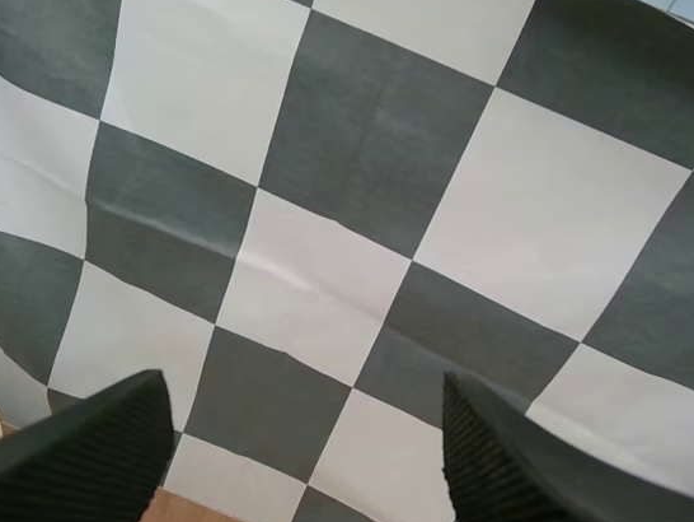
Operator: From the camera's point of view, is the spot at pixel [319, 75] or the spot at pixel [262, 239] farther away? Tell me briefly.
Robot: The farther one is the spot at pixel [262, 239].
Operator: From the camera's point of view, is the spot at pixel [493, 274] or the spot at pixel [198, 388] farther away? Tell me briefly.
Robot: The farther one is the spot at pixel [198, 388].
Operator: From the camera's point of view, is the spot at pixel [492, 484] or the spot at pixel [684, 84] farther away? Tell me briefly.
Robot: The farther one is the spot at pixel [684, 84].
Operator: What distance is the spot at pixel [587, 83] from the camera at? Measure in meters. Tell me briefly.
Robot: Depth: 0.347 metres.
